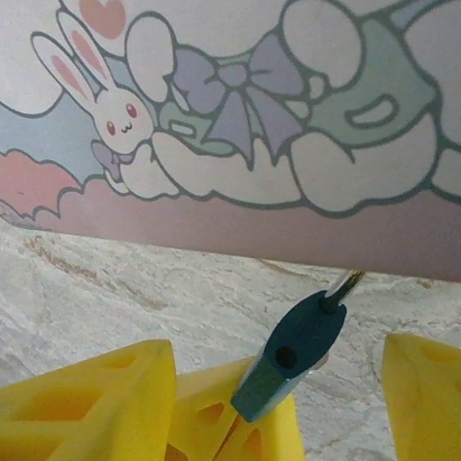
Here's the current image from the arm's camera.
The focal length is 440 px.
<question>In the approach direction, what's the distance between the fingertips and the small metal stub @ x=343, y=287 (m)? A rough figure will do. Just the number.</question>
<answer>0.01</answer>
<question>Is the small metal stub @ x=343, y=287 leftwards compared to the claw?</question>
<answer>No</answer>
